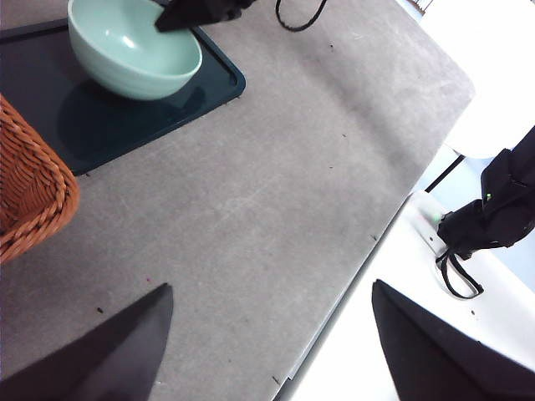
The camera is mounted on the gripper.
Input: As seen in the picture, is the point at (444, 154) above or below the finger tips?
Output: above
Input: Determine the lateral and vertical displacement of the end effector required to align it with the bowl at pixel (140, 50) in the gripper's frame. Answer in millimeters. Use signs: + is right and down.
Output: [-146, -79]
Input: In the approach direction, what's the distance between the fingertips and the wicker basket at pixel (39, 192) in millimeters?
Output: 152
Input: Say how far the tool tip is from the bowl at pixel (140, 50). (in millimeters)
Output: 377
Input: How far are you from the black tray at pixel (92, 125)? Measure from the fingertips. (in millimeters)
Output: 314
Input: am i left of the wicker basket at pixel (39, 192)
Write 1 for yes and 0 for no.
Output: 0
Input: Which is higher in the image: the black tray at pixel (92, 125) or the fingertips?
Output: the black tray at pixel (92, 125)
